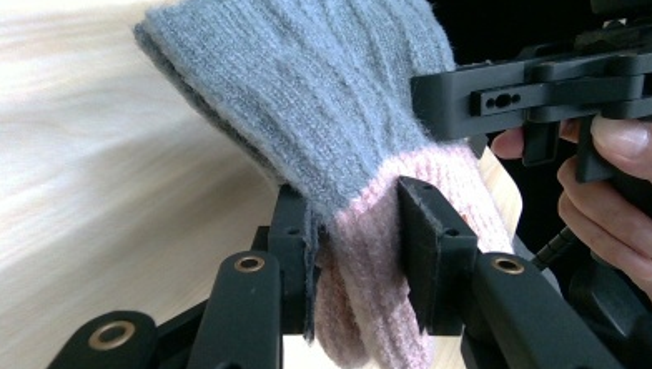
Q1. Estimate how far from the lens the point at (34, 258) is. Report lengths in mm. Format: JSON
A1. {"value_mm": 128}

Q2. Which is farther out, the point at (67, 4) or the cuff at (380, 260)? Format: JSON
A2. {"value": "point at (67, 4)"}

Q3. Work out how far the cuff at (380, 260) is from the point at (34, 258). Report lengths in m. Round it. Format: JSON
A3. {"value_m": 0.12}

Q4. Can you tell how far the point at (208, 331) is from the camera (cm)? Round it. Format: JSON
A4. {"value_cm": 5}

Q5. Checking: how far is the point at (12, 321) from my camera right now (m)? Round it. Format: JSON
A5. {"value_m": 0.12}

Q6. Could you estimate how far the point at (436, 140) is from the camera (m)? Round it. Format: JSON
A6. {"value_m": 0.13}

